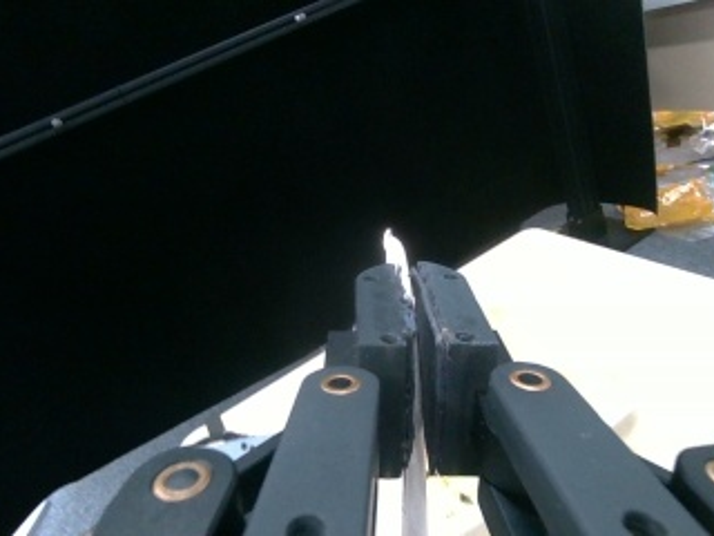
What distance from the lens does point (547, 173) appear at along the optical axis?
169.5cm

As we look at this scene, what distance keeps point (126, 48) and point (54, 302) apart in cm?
64.4

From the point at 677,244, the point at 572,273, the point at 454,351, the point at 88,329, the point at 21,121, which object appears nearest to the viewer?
the point at 454,351

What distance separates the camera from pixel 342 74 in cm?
130.8

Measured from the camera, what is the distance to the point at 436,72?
55.46 inches

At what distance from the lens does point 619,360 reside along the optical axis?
0.47 meters

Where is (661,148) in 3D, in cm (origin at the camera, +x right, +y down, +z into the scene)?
(136.6, -53.5, 214.7)

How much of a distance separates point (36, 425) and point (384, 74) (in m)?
1.35

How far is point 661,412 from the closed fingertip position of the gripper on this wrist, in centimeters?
39.9

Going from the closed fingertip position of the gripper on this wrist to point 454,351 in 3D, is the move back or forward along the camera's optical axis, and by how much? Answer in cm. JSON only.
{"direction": "back", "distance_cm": 3.6}

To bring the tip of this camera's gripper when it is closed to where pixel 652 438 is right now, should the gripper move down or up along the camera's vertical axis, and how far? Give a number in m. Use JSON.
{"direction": "down", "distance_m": 0.132}

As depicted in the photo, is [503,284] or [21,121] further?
[21,121]

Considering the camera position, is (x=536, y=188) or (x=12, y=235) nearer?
(x=12, y=235)

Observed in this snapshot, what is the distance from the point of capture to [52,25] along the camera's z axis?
104.4cm

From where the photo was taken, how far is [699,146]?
203.7 cm

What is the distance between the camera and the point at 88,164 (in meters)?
1.14

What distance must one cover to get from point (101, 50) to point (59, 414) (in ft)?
3.12

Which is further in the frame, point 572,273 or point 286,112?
point 286,112

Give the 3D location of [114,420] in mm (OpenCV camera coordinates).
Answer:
(-694, 439, 1392)

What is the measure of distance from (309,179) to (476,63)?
622mm

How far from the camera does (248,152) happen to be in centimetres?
127.6

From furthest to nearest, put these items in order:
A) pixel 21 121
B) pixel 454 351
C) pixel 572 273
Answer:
pixel 21 121 → pixel 572 273 → pixel 454 351

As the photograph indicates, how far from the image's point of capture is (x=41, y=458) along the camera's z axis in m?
1.34

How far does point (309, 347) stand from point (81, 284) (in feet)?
2.18

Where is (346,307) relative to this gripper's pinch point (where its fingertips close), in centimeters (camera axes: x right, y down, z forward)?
(-4.0, 11.7, 143.3)

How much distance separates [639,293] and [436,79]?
1.06 metres

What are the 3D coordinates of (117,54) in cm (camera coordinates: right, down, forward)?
(-54.5, -48.5, 110.1)
